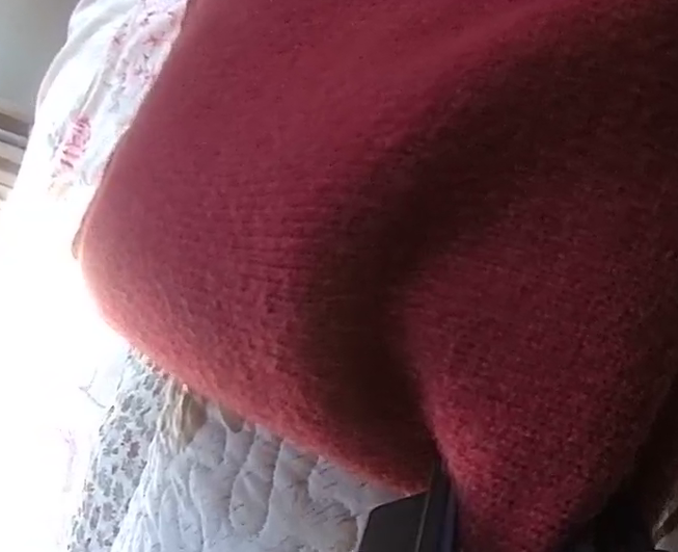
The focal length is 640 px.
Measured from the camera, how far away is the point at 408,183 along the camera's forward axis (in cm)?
11.8

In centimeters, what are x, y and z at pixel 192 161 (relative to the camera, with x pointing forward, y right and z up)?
(18.0, -4.3, 3.2)

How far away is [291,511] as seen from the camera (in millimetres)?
197

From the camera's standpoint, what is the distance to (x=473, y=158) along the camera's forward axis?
114 millimetres

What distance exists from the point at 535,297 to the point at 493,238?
14 mm

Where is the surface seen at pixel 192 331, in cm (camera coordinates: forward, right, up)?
(16.1, -3.8, -1.4)

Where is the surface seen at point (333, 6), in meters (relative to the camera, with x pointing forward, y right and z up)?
(0.166, -0.004, 0.073)

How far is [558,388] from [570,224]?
29 millimetres

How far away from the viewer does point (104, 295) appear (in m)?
0.204

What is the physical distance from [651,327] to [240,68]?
0.140m

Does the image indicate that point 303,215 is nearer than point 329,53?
Yes

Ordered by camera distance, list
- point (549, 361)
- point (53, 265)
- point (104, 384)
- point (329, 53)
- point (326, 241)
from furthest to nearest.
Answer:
point (53, 265)
point (104, 384)
point (329, 53)
point (326, 241)
point (549, 361)

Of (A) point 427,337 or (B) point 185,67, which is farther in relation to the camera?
(B) point 185,67

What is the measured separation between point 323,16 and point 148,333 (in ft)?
0.333

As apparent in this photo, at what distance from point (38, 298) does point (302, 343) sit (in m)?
0.960

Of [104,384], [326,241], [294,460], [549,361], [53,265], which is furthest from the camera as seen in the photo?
[53,265]

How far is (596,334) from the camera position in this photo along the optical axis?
96 millimetres

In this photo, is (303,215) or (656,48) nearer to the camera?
(656,48)

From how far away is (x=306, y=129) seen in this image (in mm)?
144

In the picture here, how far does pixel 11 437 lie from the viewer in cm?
96.2

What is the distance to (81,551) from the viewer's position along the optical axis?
40.2 cm

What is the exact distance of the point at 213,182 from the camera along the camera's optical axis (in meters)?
0.166

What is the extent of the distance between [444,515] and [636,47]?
0.307 feet
